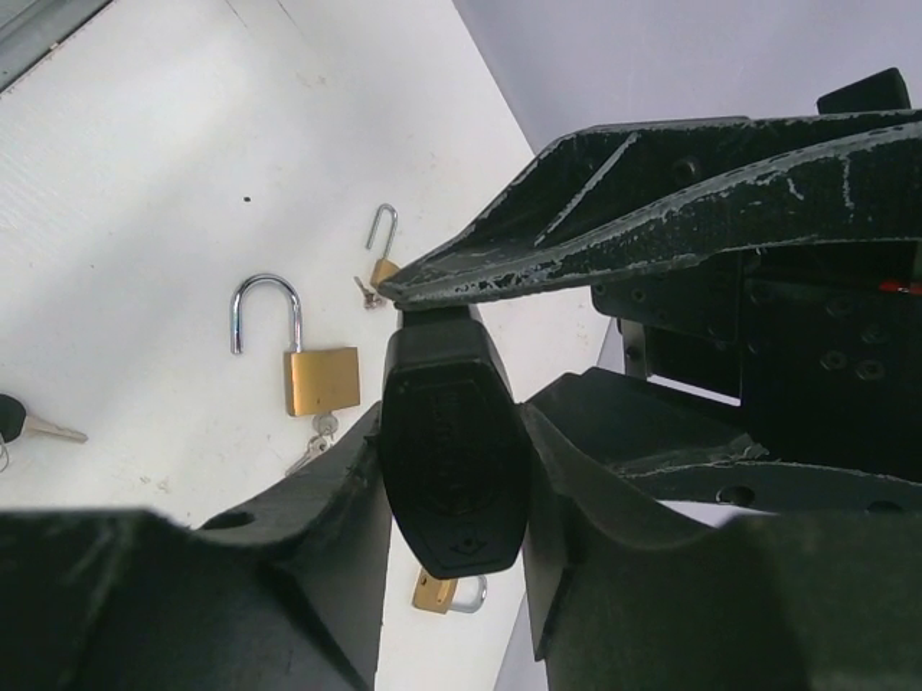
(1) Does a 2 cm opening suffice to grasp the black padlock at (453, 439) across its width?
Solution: Nope
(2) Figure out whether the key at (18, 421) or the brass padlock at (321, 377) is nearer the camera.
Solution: The key
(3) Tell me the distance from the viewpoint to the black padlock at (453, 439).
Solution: 11.3 cm
